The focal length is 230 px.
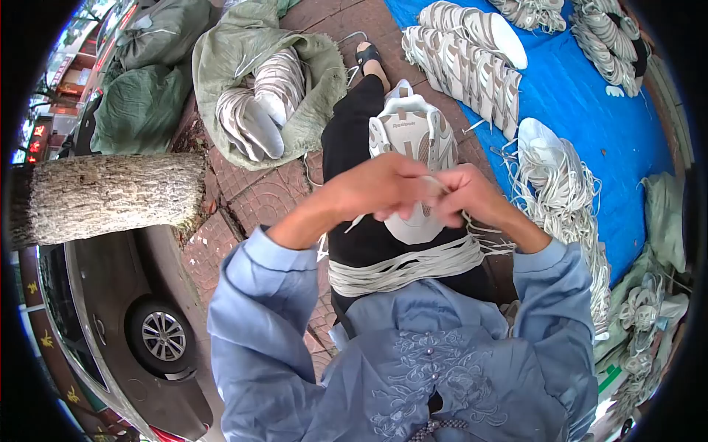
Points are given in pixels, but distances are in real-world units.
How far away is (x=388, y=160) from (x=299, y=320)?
0.246 m

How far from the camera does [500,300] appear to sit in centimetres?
66.8

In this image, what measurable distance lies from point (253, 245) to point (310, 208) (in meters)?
0.074

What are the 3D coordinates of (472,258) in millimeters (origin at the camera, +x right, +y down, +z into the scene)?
(199, 66, 342)

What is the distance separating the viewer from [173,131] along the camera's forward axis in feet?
2.964

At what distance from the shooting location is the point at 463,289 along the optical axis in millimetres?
703

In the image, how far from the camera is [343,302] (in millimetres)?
409

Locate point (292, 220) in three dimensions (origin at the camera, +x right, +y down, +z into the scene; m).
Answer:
(-0.057, 0.000, 0.204)

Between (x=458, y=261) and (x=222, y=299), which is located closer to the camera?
(x=222, y=299)

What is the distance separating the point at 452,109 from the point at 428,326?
660mm

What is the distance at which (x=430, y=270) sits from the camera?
0.350m

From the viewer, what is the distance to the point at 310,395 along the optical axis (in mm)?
192

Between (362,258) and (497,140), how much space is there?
603mm

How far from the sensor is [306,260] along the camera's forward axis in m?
0.246

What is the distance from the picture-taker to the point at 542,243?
0.210 meters

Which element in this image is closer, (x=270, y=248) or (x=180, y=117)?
(x=270, y=248)

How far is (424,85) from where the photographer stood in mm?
638

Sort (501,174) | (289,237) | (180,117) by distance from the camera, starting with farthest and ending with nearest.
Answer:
1. (180,117)
2. (501,174)
3. (289,237)

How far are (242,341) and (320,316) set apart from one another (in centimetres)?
70.8

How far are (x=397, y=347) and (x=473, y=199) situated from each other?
21.1 cm

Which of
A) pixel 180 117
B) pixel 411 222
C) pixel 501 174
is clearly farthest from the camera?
pixel 180 117

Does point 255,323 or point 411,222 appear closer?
point 255,323

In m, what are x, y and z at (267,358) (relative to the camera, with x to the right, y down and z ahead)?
(-0.100, 0.159, 0.208)
